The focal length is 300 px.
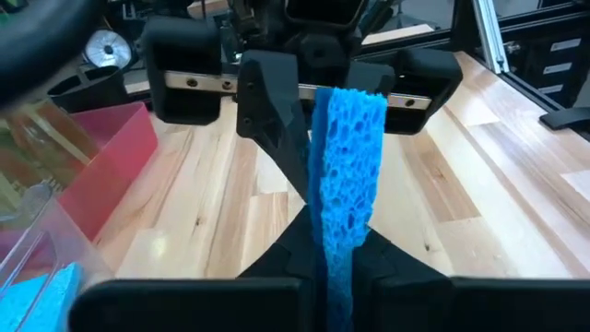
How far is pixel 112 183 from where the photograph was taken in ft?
1.216

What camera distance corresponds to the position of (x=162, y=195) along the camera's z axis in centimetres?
37.6

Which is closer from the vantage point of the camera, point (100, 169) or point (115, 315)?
point (115, 315)

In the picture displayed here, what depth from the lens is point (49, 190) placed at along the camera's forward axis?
0.232 meters

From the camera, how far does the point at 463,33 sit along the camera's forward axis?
0.506 meters

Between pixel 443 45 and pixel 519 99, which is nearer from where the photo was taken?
pixel 519 99

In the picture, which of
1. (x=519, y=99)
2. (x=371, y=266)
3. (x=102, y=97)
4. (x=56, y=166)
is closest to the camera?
(x=371, y=266)

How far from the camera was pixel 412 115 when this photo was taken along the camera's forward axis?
210 mm

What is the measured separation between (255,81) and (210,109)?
4.8 cm

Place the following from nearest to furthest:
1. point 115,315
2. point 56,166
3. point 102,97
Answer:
1. point 115,315
2. point 56,166
3. point 102,97

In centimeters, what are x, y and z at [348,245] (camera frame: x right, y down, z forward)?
(1.3, 1.9, 7.4)

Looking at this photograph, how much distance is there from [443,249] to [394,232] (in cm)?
4.2

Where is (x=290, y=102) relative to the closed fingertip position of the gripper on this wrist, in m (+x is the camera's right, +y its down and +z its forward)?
(-0.013, -0.053, 0.043)

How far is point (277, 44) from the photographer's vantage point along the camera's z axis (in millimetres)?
172

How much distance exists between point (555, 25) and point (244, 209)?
58.8cm

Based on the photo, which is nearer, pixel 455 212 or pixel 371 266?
pixel 371 266

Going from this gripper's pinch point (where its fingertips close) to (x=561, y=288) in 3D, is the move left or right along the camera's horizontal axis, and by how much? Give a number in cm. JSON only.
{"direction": "right", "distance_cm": 2.1}

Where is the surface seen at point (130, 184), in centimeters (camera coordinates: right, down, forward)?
(-22.8, 2.2, 40.5)

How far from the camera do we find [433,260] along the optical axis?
23.9cm

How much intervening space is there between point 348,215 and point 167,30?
0.148 m

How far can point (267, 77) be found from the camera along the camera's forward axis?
0.158 meters

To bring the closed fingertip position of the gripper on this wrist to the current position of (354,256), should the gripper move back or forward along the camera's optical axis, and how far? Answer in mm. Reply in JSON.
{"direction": "back", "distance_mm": 39}

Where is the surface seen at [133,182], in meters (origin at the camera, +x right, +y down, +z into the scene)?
(-0.227, 0.018, 0.412)

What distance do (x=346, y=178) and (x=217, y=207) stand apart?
0.937ft

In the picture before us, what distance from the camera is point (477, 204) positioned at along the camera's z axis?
0.891ft

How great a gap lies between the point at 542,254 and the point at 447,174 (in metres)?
0.106

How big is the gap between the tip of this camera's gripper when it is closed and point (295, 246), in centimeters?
3.9
